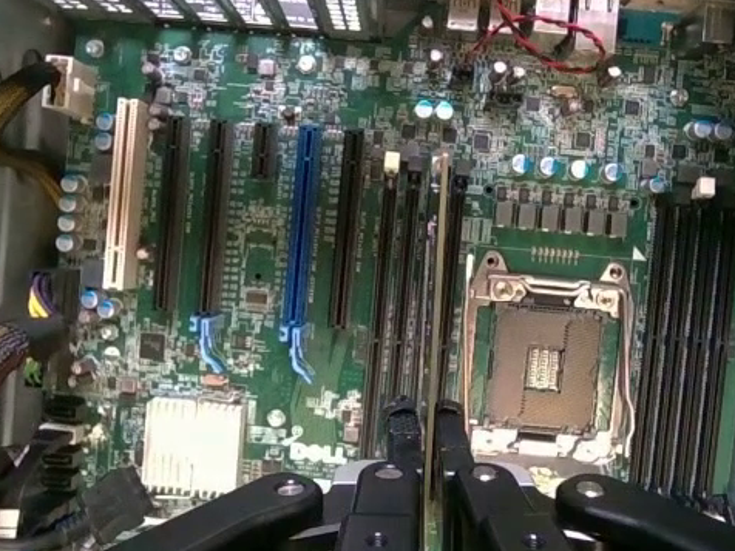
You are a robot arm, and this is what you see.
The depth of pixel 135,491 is 9.8 inches.
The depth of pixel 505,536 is 3.5 inches.
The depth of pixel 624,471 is 11.0 inches.
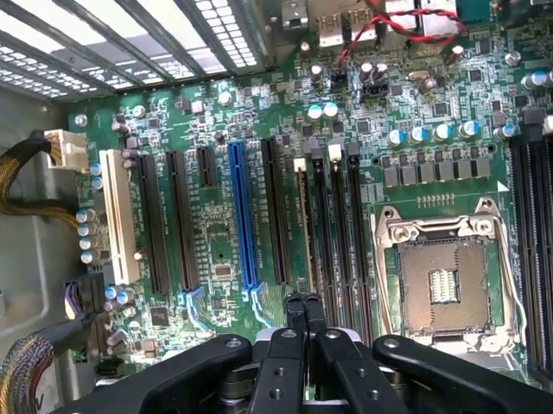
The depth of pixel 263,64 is 7.9 inches.
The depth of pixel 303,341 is 4.2 inches.
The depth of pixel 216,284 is 8.7 inches.
